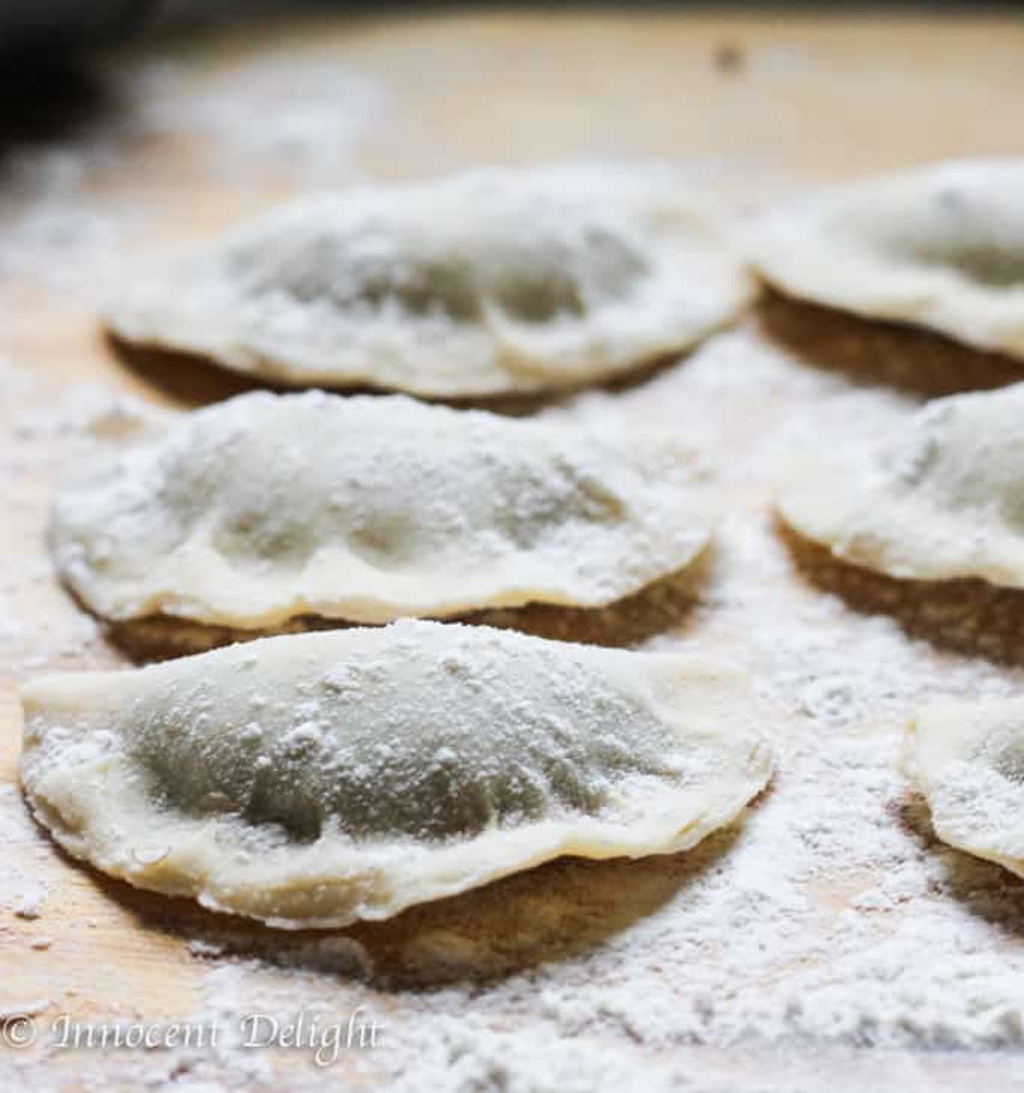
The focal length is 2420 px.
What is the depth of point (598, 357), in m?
0.362
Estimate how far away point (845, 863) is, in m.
0.275
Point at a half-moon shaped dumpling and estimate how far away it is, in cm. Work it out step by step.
Location: (383, 765)
Edge pixels: (27, 783), (762, 747)
Size in the image = sqrt((762 - 27)^2 + (783 - 747)^2) = 736 px
Real size: about 8.3 cm
Depth = focal length * real size / size in the image = 2420 * 8.3 / 736 = 27.3 cm
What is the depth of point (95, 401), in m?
0.360
